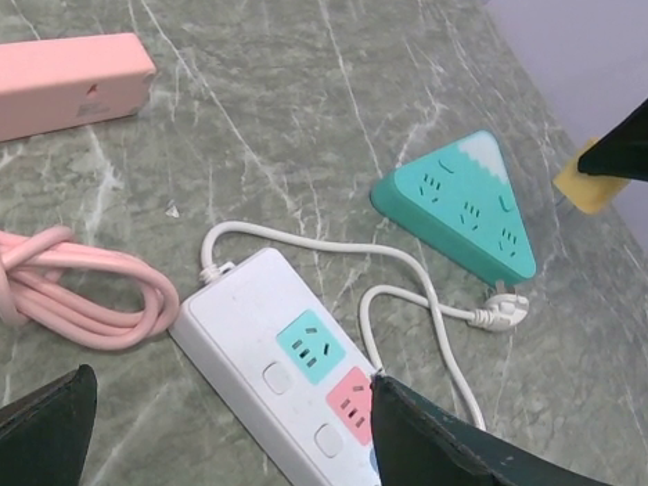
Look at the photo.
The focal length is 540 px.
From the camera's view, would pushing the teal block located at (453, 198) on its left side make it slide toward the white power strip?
no
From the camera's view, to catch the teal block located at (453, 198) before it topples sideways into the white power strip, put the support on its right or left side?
left
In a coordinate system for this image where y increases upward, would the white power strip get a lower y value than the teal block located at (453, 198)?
yes
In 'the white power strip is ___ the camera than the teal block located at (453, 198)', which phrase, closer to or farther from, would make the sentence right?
closer to
